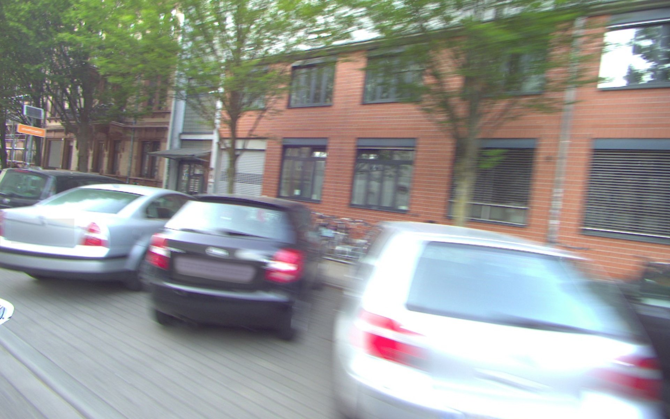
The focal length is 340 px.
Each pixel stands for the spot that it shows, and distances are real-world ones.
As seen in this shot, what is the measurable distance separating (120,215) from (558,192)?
1030cm

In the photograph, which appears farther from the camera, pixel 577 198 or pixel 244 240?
pixel 577 198

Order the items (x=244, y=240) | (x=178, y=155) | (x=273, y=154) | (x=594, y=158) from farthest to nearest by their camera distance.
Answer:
(x=178, y=155) > (x=273, y=154) > (x=594, y=158) > (x=244, y=240)

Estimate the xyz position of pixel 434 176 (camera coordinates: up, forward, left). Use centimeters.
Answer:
(135, 1143, -326)

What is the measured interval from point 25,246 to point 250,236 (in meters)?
2.90

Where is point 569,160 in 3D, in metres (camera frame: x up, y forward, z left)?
(1.55, 9.55, -6.45)

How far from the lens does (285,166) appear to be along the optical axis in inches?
598

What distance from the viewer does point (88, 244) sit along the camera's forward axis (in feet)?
13.7

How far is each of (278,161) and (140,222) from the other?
1045cm

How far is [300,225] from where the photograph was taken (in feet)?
13.4

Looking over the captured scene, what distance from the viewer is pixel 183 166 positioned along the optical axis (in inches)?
762

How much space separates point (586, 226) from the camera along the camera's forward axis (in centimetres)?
950

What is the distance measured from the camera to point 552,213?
9616 millimetres

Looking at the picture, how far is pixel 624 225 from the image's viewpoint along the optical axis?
8.99 metres

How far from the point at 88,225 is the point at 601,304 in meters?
5.03

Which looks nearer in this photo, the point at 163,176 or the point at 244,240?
the point at 244,240

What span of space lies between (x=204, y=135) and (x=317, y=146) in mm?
7299

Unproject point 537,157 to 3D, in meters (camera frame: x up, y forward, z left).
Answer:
(1.70, 9.94, -5.79)

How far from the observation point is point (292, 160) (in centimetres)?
1473

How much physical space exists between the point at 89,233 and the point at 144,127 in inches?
722

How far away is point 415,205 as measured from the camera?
11.8 metres

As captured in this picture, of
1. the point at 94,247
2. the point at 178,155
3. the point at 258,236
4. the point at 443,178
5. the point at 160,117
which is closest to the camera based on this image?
the point at 258,236
